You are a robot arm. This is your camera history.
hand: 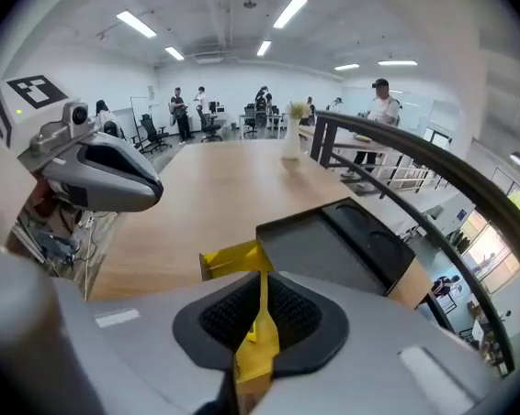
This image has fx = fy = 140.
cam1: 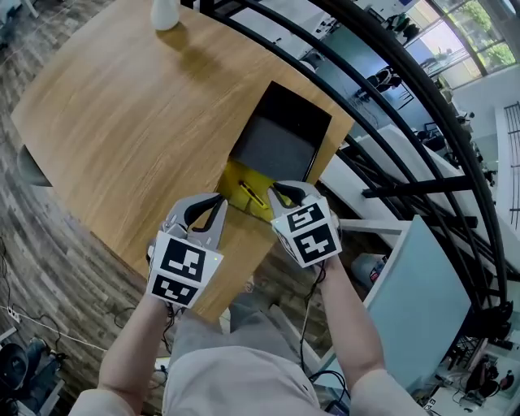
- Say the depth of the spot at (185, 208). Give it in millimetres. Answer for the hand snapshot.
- 400 millimetres
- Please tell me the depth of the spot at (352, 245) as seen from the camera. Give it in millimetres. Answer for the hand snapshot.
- 221 millimetres
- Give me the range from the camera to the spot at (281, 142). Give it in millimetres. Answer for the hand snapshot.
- 1016 millimetres
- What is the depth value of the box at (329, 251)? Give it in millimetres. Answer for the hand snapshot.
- 221 millimetres
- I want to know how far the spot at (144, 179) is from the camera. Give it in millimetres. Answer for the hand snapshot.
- 105 millimetres
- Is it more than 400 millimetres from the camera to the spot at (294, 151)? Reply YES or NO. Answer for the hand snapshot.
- YES
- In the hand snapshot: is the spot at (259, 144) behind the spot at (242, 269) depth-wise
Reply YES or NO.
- YES
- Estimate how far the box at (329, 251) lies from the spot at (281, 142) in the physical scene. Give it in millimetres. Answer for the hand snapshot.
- 990 millimetres
